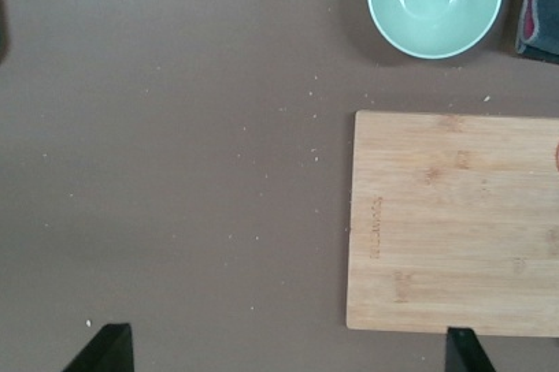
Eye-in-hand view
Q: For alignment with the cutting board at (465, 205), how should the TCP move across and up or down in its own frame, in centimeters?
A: Right by 15 cm and down by 4 cm
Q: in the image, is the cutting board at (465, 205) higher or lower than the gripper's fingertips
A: Higher
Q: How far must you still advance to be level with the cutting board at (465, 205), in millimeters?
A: Approx. 373 mm
